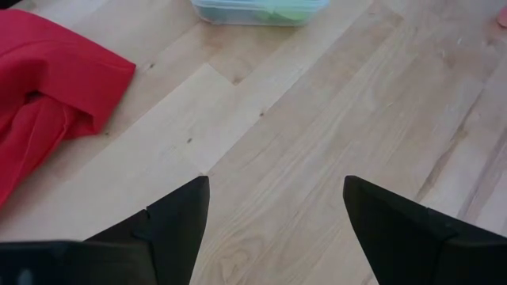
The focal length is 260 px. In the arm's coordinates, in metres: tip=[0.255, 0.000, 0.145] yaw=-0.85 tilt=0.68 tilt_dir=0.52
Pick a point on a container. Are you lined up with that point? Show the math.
Container: pixel (240, 17)
Spot straight below the gripper: (242, 211)
Gap right in the image: about -0.007 m
Gap up in the image: about 0.223 m
Image right, in the arm's axes = (cos(yaw), sin(yaw)) = (cos(-0.85), sin(-0.85)) = (0.660, -0.751)
Image up, in the arm's axes = (-sin(yaw), cos(yaw)) = (0.751, 0.660)
Move = gap right * image right + gap up * image up = -0.007 * (0.660, -0.751) + 0.223 * (0.751, 0.660) = (0.163, 0.152) m
Target = tip + move = (0.255, 0.000) + (0.163, 0.152) = (0.418, 0.152) m
Length of the move = sqrt(0.163^2 + 0.152^2) = 0.223 m
Lined up (within 0.02 m)? 0.223 >= 0.02, so no
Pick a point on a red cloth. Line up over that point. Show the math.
Red cloth: pixel (66, 78)
Spot straight below the gripper: (242, 211)
Gap right in the image: about -0.168 m
Gap up in the image: about 0.114 m
Image right, in the arm's axes = (cos(yaw), sin(yaw)) = (cos(-0.85), sin(-0.85)) = (0.660, -0.751)
Image up, in the arm's axes = (-sin(yaw), cos(yaw)) = (0.751, 0.660)
Move = gap right * image right + gap up * image up = -0.168 * (0.660, -0.751) + 0.114 * (0.751, 0.660) = (-0.025, 0.201) m
Target = tip + move = (0.255, 0.000) + (-0.025, 0.201) = (0.230, 0.201) m
Length of the move = sqrt((-0.025)^2 + 0.201^2) = 0.203 m
Lined up already (within 0.02 m)? 0.203 >= 0.02, so no
